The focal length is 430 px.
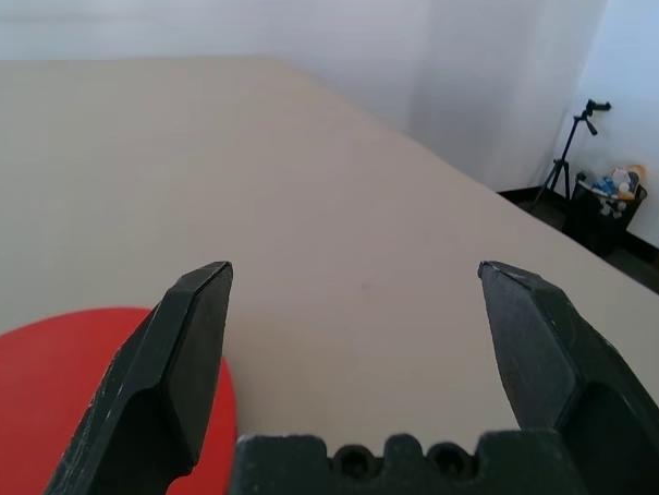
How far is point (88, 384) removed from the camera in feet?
0.63

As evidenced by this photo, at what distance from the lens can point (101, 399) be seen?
0.07 m

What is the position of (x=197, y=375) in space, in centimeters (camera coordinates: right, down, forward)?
(-2.8, 2.8, 9.1)

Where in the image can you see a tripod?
(570, 141)

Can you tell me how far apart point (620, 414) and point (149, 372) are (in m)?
0.08

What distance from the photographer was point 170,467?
0.271 ft

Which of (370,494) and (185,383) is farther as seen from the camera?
(185,383)

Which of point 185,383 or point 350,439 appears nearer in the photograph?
point 185,383

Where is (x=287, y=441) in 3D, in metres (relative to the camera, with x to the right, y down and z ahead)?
(-0.006, 0.028, 0.062)

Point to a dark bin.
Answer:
[605,203]

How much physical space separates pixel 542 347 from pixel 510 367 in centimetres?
1.6

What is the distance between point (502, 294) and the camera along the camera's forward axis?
4.22 inches

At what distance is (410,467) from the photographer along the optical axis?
5.8 cm

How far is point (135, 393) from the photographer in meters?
0.07

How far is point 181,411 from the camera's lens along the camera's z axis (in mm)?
81

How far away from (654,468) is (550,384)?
0.02 metres

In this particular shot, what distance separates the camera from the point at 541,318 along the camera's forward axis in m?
0.09
